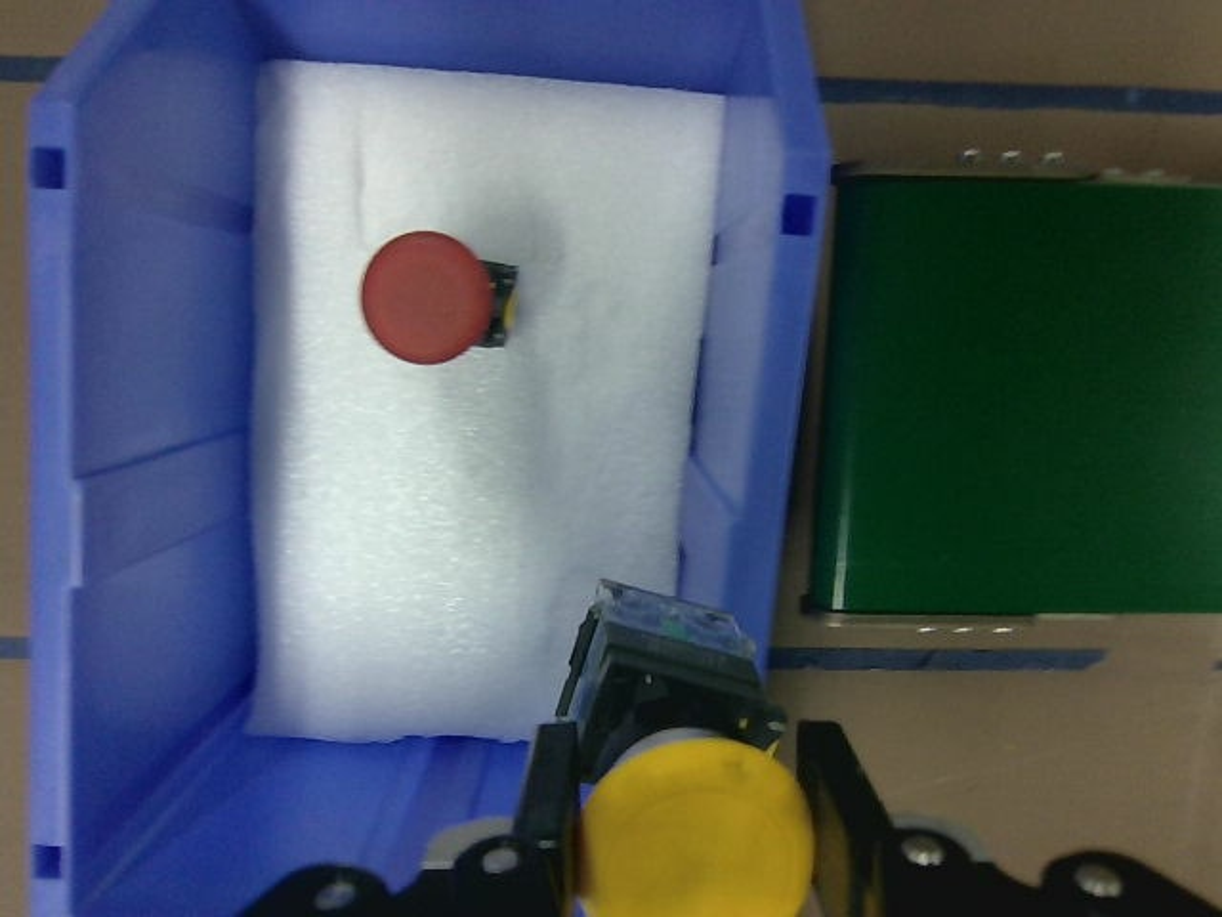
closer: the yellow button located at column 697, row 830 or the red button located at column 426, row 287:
yellow button
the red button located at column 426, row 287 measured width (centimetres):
4.0
